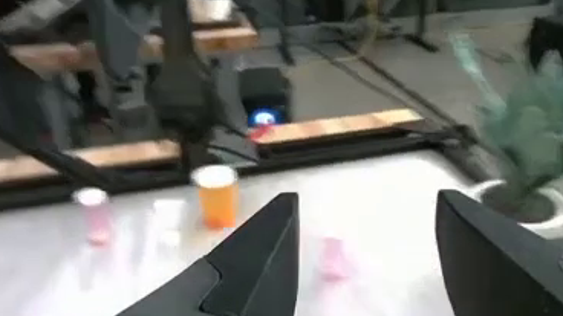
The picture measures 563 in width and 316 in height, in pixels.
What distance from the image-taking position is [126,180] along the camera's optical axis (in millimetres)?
713

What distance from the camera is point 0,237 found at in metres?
0.641

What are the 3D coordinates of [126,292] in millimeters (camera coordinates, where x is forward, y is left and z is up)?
(528, 155, -135)

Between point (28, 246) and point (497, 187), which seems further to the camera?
point (28, 246)

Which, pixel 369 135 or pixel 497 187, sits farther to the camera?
pixel 369 135

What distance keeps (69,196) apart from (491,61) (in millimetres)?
3797

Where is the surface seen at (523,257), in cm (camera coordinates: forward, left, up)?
(7.2, -3.6, -1.5)

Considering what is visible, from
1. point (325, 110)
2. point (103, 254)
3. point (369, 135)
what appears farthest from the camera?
point (325, 110)

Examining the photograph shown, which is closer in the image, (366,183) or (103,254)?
(103,254)

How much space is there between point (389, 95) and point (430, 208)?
108.05 inches

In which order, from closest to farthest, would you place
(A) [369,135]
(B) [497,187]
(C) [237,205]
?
1. (B) [497,187]
2. (C) [237,205]
3. (A) [369,135]

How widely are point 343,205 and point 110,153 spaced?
1.255 ft

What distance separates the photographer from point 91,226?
60.7 cm

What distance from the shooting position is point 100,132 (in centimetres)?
274.1

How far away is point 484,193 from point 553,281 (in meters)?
0.468

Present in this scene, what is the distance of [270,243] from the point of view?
81 mm

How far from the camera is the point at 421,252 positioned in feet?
1.781

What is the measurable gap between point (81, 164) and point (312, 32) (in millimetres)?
4193

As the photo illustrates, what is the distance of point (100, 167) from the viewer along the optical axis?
0.755 meters

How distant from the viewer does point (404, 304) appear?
0.474m

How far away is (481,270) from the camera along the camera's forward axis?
8.2cm

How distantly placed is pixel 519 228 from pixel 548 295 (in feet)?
0.075

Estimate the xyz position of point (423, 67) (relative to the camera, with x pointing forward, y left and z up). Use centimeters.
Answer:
(376.9, -109.8, 70.0)
